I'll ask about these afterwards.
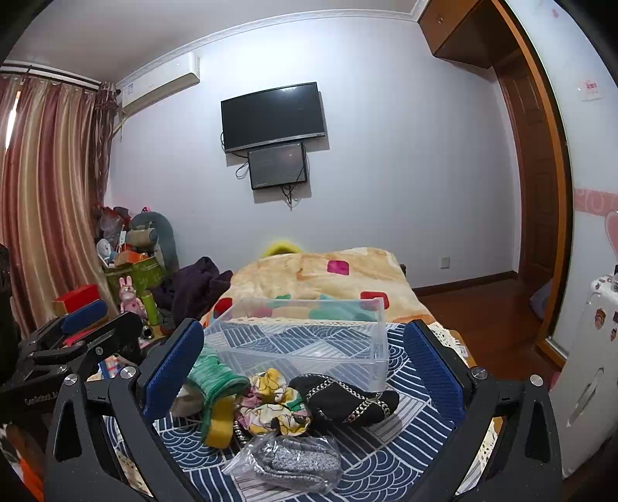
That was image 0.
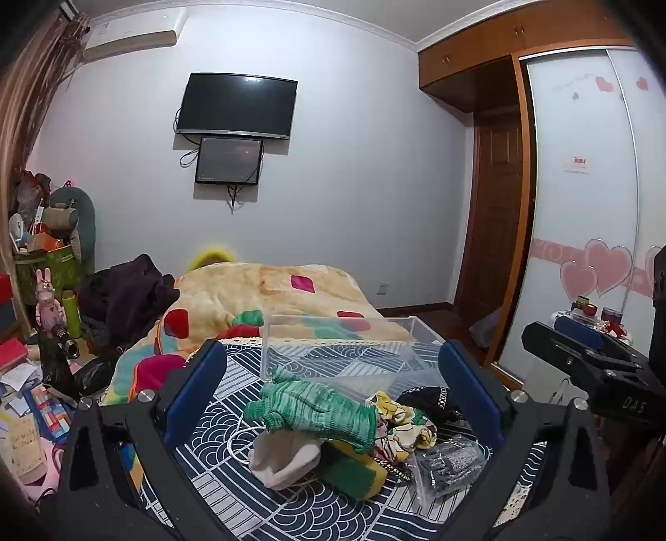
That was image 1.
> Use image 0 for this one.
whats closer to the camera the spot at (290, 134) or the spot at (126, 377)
spot at (126, 377)
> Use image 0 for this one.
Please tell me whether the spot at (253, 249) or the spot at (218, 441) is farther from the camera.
spot at (253, 249)
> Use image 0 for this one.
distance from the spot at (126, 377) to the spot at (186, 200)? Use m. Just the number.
1.9
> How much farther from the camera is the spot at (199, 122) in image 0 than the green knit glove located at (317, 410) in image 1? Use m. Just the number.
1.4
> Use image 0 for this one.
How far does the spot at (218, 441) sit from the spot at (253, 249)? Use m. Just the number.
1.6
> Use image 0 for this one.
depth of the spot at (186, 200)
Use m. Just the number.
1.7
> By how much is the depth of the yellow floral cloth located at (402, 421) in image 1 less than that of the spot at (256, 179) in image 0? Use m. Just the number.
1.3
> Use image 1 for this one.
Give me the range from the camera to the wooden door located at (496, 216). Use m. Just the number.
1.9
